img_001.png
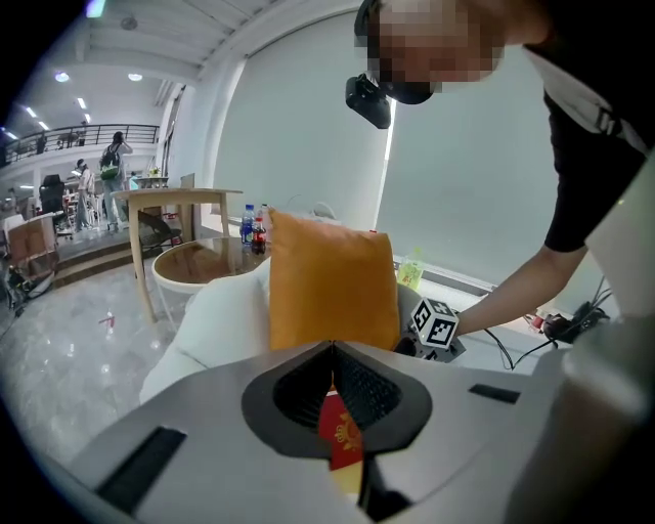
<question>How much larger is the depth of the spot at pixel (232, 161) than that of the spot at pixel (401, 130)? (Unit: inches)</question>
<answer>Around 23.3 inches</answer>
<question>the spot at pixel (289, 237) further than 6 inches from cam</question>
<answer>Yes</answer>
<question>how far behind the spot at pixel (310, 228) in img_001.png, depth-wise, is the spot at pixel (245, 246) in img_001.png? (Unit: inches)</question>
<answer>Around 13.6 inches</answer>
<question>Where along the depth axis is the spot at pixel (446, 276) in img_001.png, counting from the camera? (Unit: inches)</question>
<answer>Around 27.5 inches</answer>
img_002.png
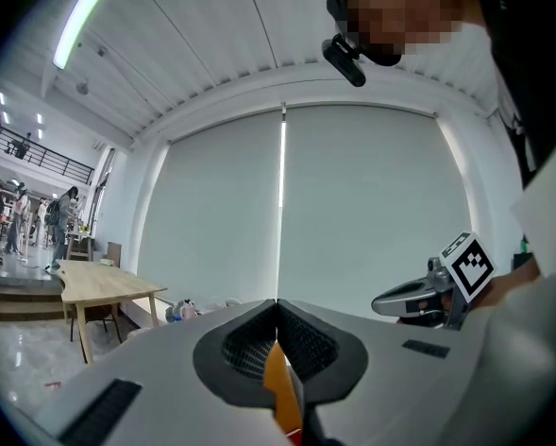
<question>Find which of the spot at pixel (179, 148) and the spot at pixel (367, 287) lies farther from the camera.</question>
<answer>The spot at pixel (179, 148)</answer>
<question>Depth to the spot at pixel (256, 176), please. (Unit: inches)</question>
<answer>Around 46.4 inches</answer>
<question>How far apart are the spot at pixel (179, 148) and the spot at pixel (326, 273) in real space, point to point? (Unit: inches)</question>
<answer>Around 85.9 inches</answer>
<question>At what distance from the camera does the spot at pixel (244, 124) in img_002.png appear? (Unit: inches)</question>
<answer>Around 53.3 inches</answer>
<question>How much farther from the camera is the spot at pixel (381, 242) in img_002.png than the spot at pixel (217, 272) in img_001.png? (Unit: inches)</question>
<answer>14.7 inches</answer>
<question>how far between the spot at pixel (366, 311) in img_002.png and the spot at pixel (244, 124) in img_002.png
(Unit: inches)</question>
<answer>Around 78.2 inches</answer>
